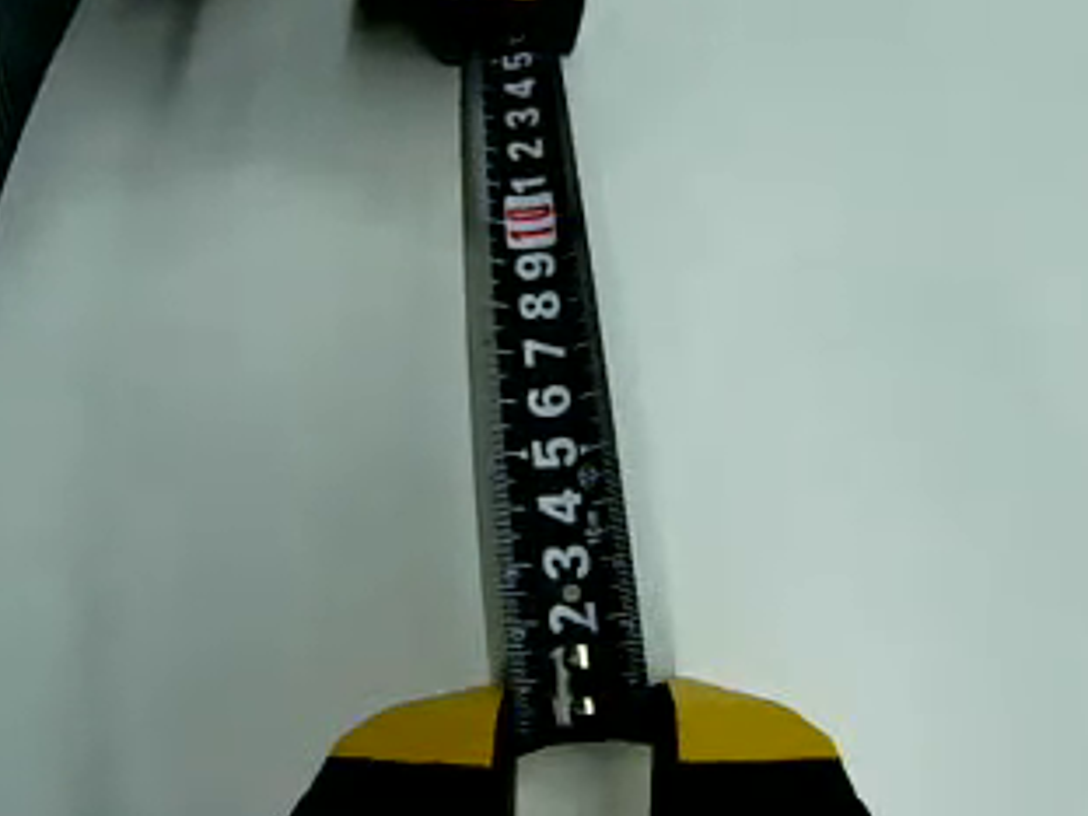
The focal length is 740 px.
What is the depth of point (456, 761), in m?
0.079
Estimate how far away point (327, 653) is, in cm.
12.9
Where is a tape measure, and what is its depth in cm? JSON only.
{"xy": [571, 653], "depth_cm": 10.8}
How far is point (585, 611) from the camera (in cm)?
11.1
